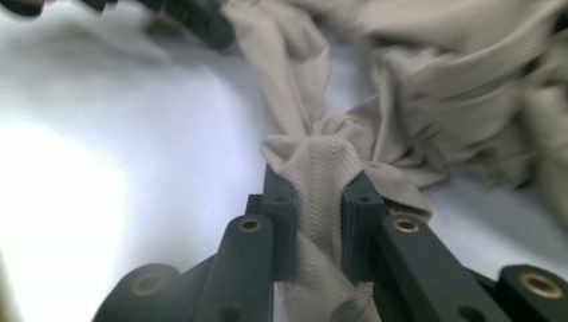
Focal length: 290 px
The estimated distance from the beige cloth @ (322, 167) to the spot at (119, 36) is 19.7 centimeters.
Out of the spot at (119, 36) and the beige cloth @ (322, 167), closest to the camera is the beige cloth @ (322, 167).
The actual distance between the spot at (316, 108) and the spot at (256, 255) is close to 8.4 centimeters.
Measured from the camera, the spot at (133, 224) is 13.8 centimeters away.
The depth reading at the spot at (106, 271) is 12.8 centimeters.
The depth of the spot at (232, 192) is 13.5 centimeters.
